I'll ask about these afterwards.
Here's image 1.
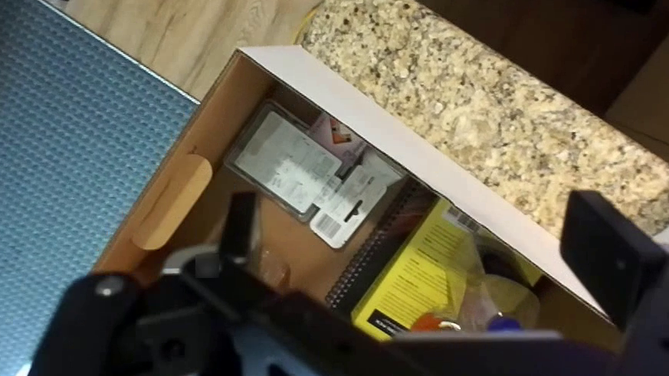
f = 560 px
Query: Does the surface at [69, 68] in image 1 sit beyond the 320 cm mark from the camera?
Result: no
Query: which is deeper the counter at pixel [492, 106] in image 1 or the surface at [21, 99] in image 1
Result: the surface at [21, 99] in image 1
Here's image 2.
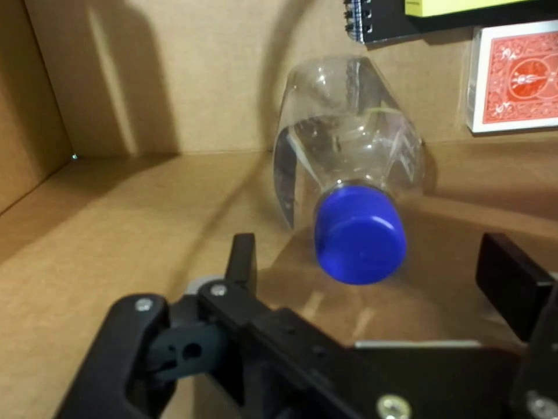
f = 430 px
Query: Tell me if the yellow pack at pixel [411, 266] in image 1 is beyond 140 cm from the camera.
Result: no
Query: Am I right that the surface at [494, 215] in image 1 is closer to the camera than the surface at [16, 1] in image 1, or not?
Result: yes
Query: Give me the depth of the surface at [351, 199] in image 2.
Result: 14.1 cm
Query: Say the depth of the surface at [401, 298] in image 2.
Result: 16.6 cm
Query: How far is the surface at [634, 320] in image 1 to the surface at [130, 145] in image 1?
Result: 166.5 cm
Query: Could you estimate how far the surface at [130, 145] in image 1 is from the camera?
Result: 162.3 cm
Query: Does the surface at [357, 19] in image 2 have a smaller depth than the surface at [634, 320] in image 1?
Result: no
